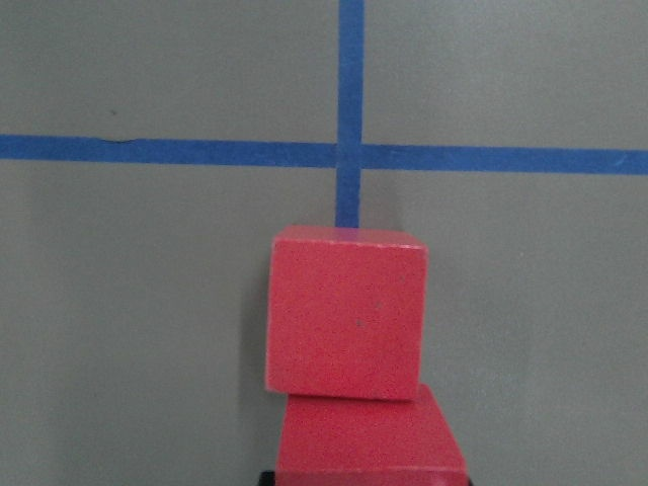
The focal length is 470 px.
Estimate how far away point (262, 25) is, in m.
0.187
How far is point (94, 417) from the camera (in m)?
0.208
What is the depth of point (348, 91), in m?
0.189
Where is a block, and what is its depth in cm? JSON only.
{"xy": [347, 288], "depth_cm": 14.8}
